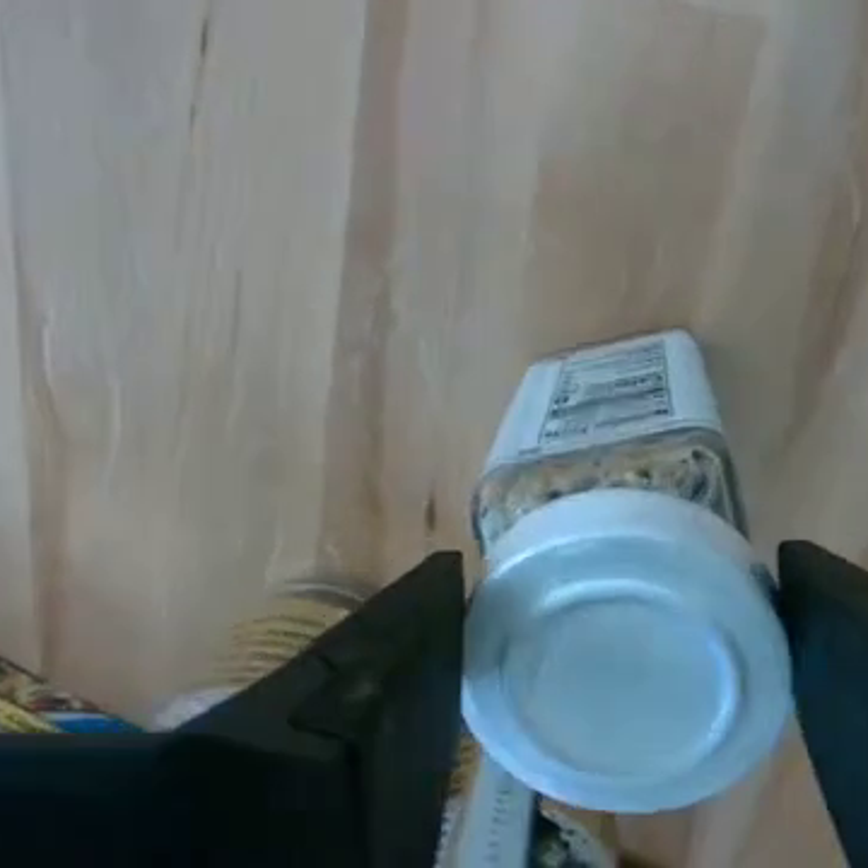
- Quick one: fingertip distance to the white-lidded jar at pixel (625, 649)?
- 18 millimeters.
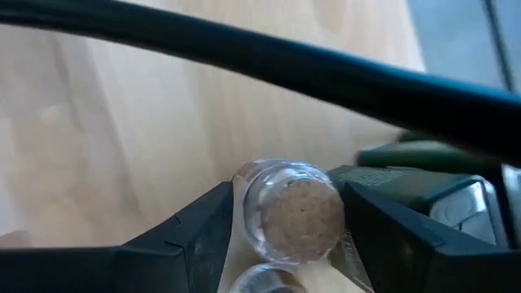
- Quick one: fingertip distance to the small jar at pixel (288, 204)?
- 16 millimeters.
